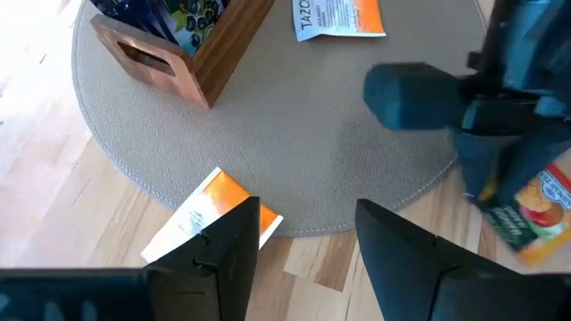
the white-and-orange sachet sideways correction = right: 1.5 in
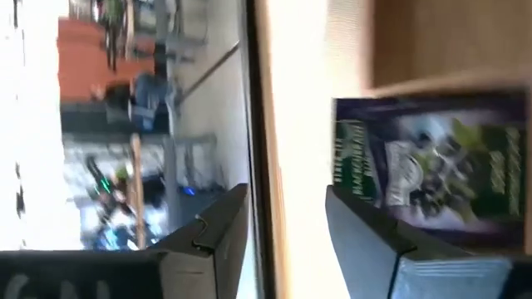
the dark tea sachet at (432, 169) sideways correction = right: 2.4 in
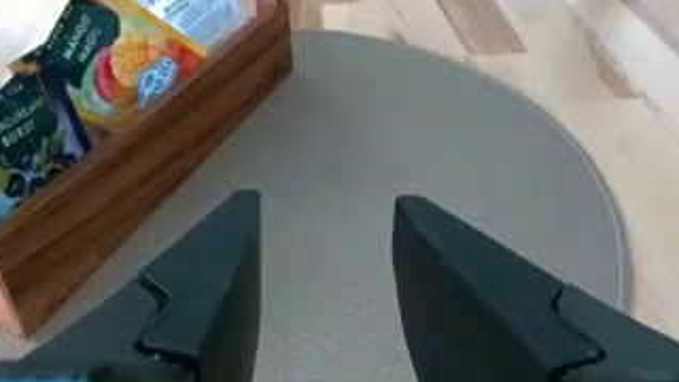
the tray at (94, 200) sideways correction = left: 3.7 in
